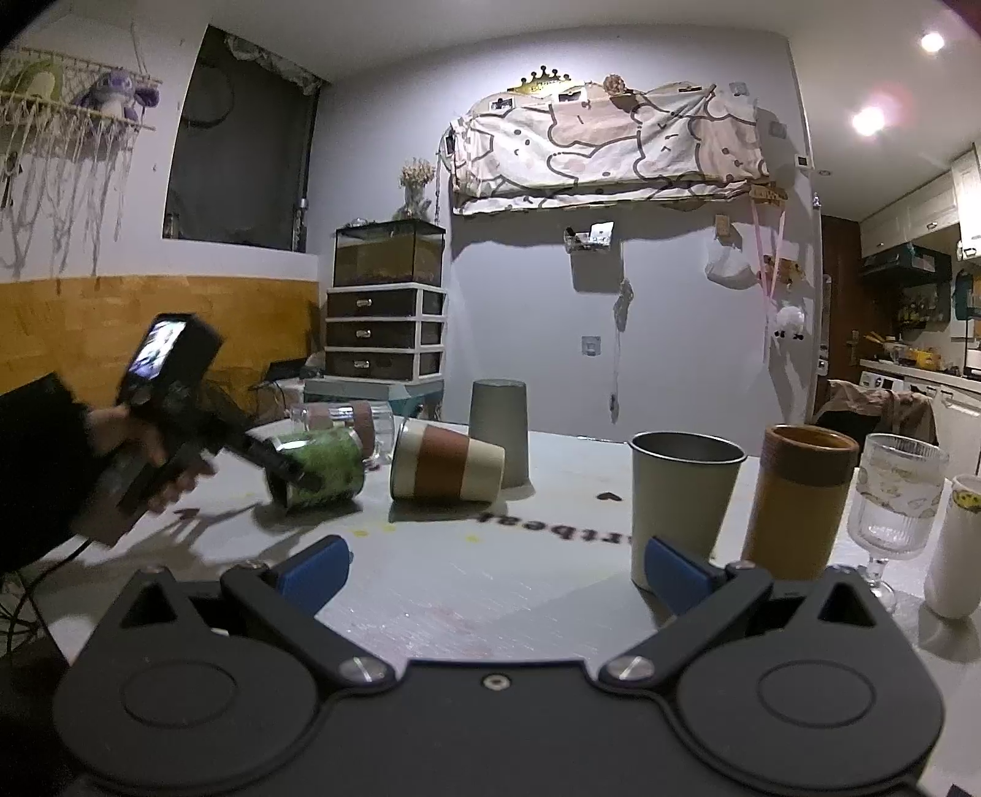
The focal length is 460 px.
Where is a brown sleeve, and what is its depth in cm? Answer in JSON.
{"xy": [448, 469], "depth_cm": 42.6}
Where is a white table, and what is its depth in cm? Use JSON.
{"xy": [491, 583], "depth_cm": 31.3}
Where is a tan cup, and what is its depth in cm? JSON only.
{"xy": [797, 497], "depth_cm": 24.2}
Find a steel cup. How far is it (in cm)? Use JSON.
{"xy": [684, 491], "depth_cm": 26.7}
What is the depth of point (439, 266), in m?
1.391
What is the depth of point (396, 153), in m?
1.389
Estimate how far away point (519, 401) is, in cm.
50.9
